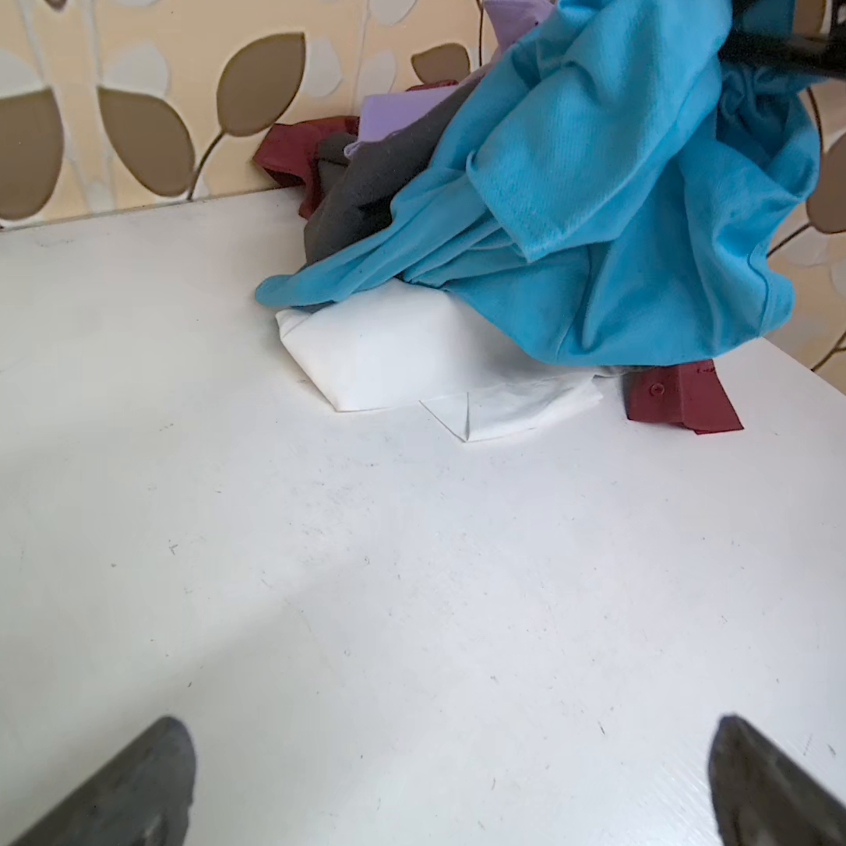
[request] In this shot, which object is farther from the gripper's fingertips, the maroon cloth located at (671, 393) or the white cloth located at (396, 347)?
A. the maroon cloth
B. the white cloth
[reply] A
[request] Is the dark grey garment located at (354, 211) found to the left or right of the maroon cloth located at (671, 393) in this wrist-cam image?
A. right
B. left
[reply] B
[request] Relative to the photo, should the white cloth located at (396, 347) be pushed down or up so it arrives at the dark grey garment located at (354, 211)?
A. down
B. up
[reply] B
